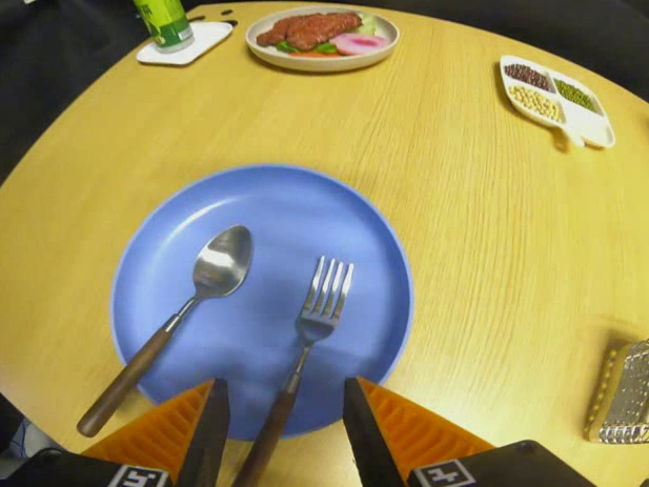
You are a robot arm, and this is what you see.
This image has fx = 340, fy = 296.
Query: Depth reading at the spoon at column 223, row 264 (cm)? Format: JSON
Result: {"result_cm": 24.5}
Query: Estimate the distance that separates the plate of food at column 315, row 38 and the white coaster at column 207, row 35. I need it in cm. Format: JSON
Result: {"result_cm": 20.0}
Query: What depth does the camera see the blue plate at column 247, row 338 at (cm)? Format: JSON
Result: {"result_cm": 22.5}
